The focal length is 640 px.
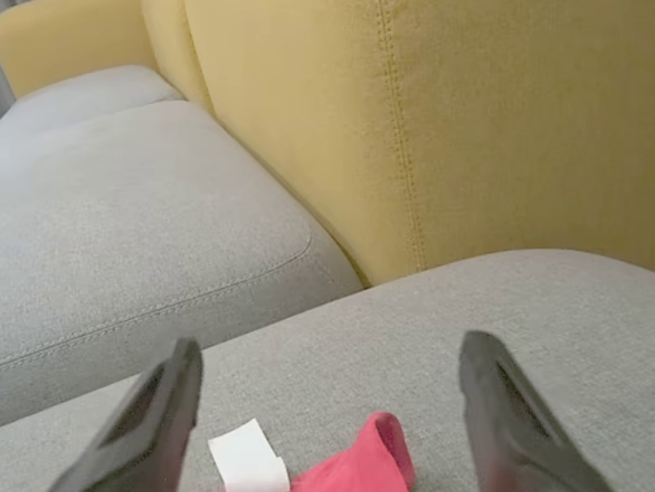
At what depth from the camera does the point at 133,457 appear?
0.263 ft

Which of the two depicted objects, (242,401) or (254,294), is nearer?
(242,401)

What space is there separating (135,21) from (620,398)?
8.520 ft

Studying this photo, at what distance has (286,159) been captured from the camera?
2.722 ft

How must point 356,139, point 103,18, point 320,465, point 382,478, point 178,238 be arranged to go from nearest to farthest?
point 382,478
point 320,465
point 356,139
point 178,238
point 103,18

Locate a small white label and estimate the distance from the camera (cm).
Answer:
(246, 461), 27.5 cm

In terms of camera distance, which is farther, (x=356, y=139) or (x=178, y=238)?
(x=178, y=238)

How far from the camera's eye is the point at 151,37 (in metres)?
2.490

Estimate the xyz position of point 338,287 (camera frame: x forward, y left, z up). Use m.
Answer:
(0.613, -0.011, -0.040)

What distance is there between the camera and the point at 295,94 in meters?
0.701

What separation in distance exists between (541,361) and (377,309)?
0.121 m

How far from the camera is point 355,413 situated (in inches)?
11.68

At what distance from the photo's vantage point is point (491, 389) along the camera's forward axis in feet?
0.308

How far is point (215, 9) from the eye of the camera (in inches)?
41.56

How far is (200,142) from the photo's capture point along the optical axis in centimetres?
100.0

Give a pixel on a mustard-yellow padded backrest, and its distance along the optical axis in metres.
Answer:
(438, 20), 0.483 metres

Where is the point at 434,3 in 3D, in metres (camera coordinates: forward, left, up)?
(0.480, -0.077, 0.174)

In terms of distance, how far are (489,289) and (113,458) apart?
34.2 cm

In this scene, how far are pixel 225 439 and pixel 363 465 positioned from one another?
85mm
